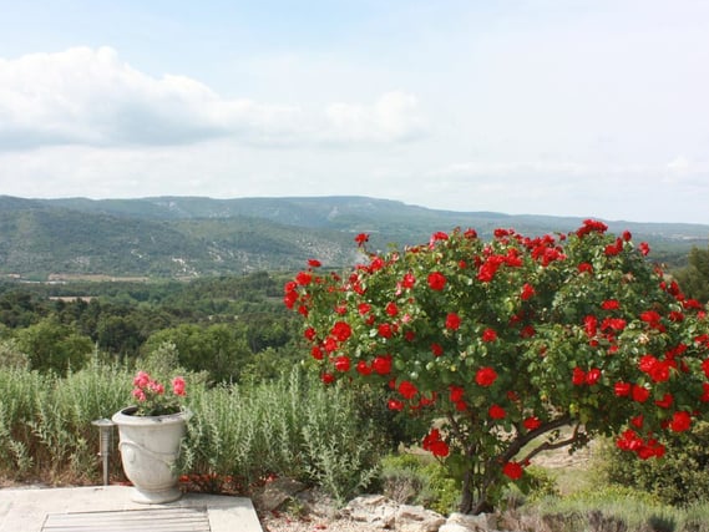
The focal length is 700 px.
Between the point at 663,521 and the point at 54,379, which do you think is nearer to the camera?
the point at 663,521

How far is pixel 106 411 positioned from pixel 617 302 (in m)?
4.06

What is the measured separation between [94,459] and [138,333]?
38.7 metres

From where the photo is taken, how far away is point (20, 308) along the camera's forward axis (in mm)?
42344

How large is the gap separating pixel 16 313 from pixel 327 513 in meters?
40.1

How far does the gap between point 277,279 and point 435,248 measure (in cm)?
7555

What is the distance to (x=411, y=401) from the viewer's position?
469cm

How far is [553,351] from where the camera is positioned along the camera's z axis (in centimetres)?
390

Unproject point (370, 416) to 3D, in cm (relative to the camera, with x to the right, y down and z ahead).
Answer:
(13, 126, 582)

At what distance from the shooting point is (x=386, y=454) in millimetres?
5827

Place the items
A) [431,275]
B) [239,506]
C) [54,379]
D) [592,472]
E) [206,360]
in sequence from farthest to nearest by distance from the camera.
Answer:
1. [206,360]
2. [592,472]
3. [54,379]
4. [239,506]
5. [431,275]

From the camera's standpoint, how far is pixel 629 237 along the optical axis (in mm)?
4771

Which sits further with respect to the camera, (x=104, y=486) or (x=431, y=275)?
(x=104, y=486)

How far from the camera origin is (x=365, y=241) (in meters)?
5.01

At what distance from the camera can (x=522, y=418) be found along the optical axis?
436 centimetres

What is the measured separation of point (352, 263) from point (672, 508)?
3294 millimetres

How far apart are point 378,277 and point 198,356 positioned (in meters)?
35.3

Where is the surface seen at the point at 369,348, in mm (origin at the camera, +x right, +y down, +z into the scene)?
(90, 497, 4206)

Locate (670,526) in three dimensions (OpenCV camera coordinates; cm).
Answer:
(230, 189, 510)

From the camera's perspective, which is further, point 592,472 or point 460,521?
point 592,472

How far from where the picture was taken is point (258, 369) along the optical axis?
731 centimetres

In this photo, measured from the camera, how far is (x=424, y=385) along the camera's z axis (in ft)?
13.7

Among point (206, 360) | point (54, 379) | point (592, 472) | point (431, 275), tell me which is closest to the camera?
point (431, 275)
